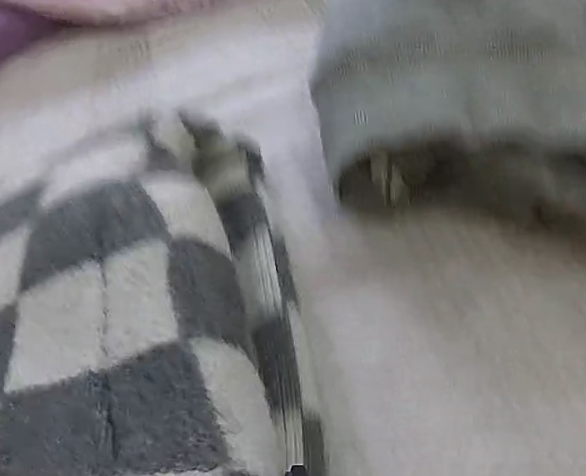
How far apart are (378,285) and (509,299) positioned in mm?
59

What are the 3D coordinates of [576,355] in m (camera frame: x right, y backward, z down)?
(0.116, -0.187, 0.042)

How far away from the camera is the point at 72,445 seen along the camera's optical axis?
0.108 metres

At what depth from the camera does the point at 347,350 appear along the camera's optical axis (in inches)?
8.33

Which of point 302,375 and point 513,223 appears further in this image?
point 513,223

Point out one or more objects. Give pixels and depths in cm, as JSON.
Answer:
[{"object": "white fluffy bed cover", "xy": [513, 434], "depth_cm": 17.1}, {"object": "grey-and-cream checked sweater", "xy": [56, 384], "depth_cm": 12.6}, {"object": "folded grey garment", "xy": [504, 79], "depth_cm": 21.1}]

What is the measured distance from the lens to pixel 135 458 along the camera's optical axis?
10.1cm

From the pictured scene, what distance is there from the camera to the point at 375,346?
21.0cm

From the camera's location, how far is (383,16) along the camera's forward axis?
0.811 feet

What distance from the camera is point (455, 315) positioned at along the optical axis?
21.3 centimetres

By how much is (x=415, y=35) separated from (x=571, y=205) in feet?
0.344

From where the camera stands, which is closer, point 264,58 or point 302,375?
point 302,375

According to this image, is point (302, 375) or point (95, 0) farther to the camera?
point (95, 0)

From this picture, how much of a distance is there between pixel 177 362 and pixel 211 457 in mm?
31

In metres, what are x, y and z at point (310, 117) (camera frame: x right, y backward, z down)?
(0.012, -0.341, -0.081)

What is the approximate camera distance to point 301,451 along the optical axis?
16.1 cm

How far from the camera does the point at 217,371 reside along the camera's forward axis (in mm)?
126

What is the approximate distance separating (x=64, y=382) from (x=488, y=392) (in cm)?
15.1
